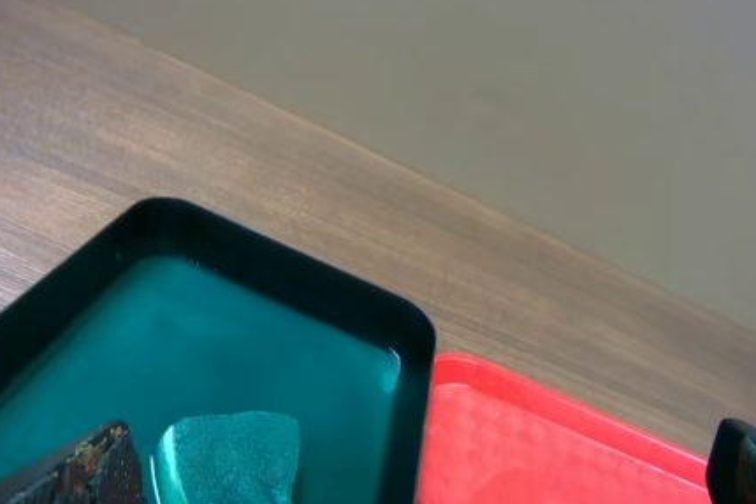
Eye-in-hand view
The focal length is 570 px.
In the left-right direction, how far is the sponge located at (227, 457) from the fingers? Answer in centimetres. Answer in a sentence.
I need to move sideways to line up with the sponge located at (227, 457), and the move is 8.0 cm to the left.
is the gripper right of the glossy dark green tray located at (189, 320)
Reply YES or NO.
YES
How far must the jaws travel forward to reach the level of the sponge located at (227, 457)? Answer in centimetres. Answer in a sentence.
Along the gripper's pointing direction, the sponge located at (227, 457) lies ahead of the fingertips by 10.0 cm.
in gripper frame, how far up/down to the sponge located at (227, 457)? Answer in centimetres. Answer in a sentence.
In the gripper frame, the vertical correction needed to align with the sponge located at (227, 457) is 10.5 cm down.
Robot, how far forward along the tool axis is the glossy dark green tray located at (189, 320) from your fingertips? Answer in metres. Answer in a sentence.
Projected onto the approach axis, the distance from the fingertips to the glossy dark green tray located at (189, 320) comes to 0.193 m.
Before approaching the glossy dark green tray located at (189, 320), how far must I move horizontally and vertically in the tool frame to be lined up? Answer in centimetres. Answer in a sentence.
To center the glossy dark green tray located at (189, 320) on the tool axis, the gripper moves 13.0 cm to the left and 10.0 cm down.
